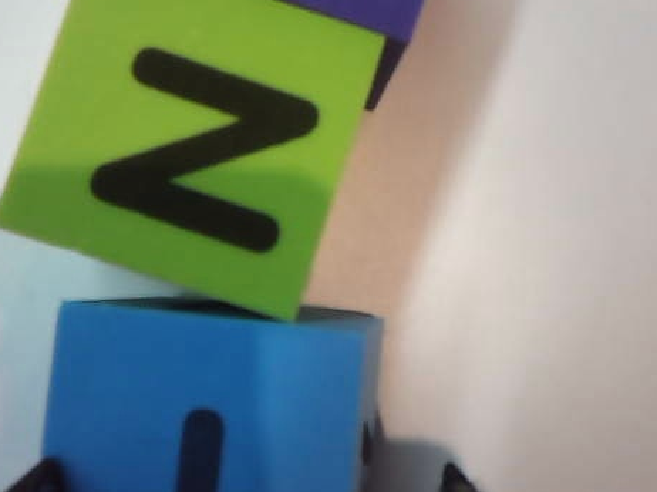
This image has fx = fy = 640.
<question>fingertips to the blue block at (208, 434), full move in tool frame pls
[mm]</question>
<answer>6 to the left / 4 up / 6 forward</answer>
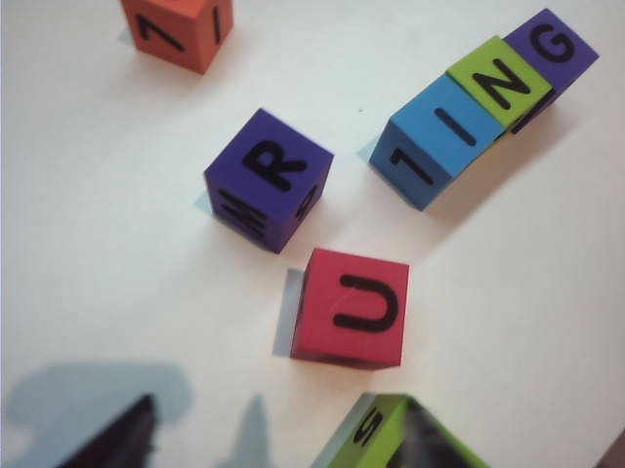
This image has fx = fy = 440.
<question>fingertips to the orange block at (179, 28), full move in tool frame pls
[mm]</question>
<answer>80 to the left / 58 up / 235 forward</answer>
